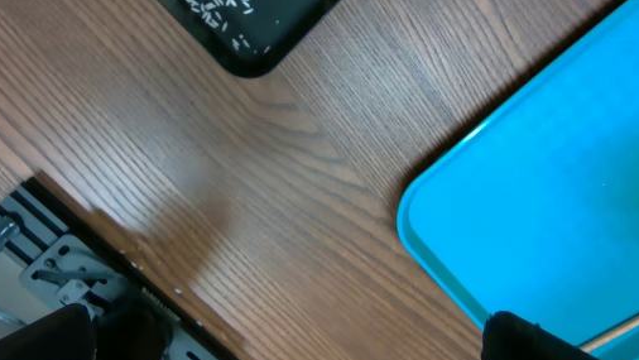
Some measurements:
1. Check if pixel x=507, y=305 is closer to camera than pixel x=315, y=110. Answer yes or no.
No
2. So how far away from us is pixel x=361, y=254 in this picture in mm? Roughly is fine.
Roughly 375 millimeters
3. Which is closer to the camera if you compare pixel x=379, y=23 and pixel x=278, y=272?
Pixel x=379, y=23
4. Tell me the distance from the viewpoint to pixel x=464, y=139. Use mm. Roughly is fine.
Roughly 332 millimeters
